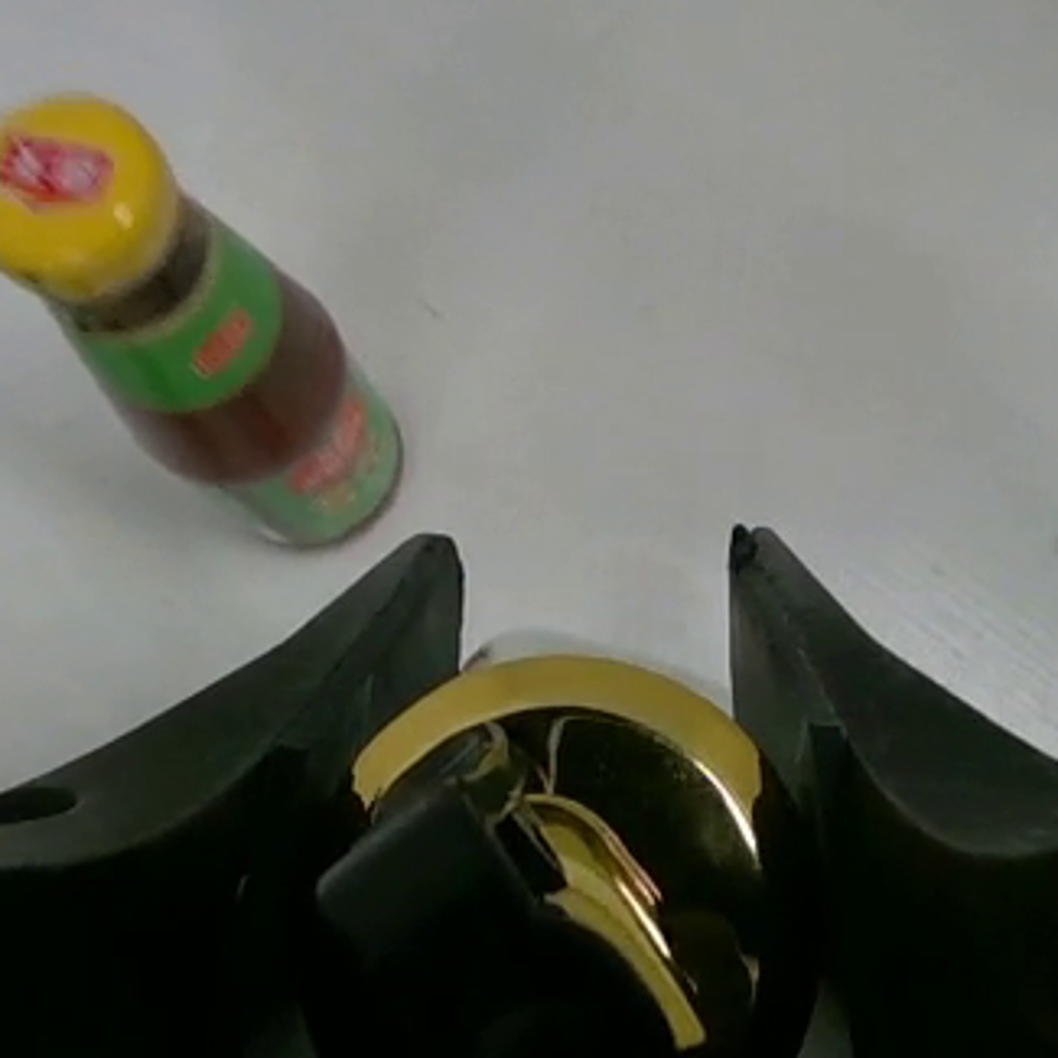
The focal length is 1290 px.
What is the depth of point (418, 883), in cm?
7.7
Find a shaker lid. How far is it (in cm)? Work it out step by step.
Pixel: (66, 190)
Edges: (23, 110), (113, 290)
Apparent size = sqrt((113 - 23)^2 + (290 - 110)^2) = 201 px
True size ≈ 3.3 cm
Distance from the camera = focal length * true size / apparent size = 1290 * 3.3 / 201 = 21.2 cm
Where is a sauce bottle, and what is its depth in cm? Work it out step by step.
Pixel: (232, 382)
Edges: (107, 396), (252, 251)
Apparent size = sqrt((252 - 107)^2 + (396 - 251)^2) = 205 px
True size ≈ 4.1 cm
Distance from the camera = focal length * true size / apparent size = 1290 * 4.1 / 205 = 25.8 cm
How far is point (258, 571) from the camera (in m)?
0.38
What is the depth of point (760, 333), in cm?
40.1
